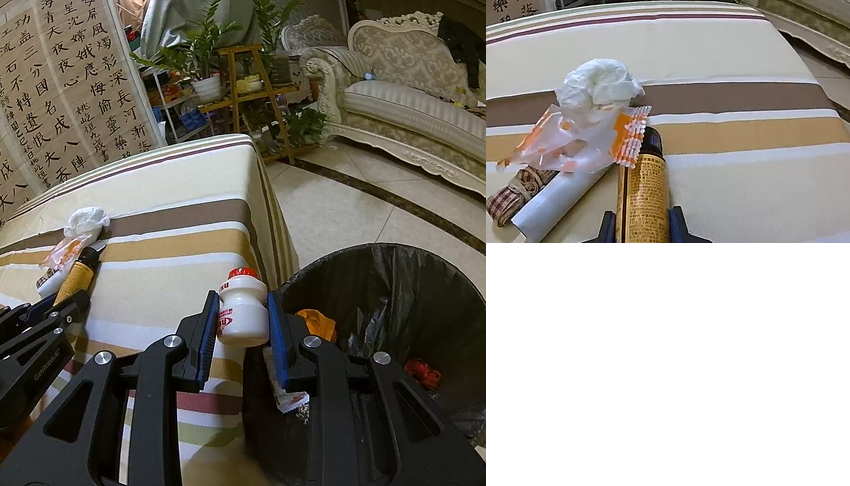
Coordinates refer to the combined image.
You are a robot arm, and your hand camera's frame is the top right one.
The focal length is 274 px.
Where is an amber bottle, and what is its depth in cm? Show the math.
Location: (642, 204)
Edges: (617, 200), (669, 200)
Span in pixels = 669 - 617 = 52 px
Real span ≈ 2.2 cm
Distance from the camera = focal length × real span / span in pixels = 274 × 2.2 / 52 = 11.6 cm
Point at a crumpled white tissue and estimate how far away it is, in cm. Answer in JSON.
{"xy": [599, 84], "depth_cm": 14.5}
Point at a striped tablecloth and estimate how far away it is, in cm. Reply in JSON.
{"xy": [750, 191], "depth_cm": 13.1}
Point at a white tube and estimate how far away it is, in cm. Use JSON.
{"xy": [558, 204], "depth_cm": 12.2}
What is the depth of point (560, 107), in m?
0.148
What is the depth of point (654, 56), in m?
0.214
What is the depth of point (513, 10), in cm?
80.6
